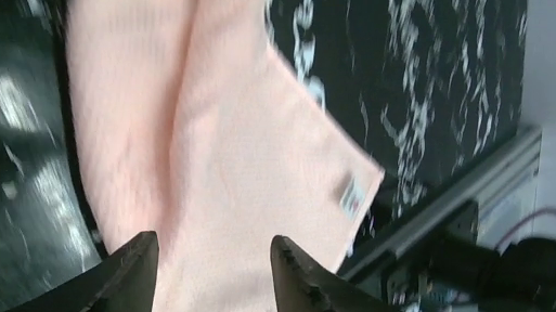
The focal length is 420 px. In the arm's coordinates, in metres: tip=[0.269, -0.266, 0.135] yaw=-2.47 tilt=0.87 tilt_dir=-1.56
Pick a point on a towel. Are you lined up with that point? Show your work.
Towel: pixel (149, 25)
Where the gripper would land if lowered vertically: (100, 190)
Offset right in the picture ≈ 0.032 m
Offset up in the picture ≈ 0.091 m
Picture right, in the arm's axes = (cos(yaw), sin(yaw)) = (cos(-2.47), sin(-2.47)) = (-0.783, -0.622)
Picture up, in the arm's axes = (-sin(yaw), cos(yaw)) = (0.622, -0.783)
Move = offset right × picture right + offset up × picture up = 0.032 × (-0.783, -0.622) + 0.091 × (0.622, -0.783) = (0.032, -0.091) m
New position = tip + move = (0.269, -0.266) + (0.032, -0.091) = (0.301, -0.357) m
Length of the move = √(0.032² + (-0.091)²) = 0.096 m
Lined up (within 0.02 m)? 0.096 ≥ 0.02, so no
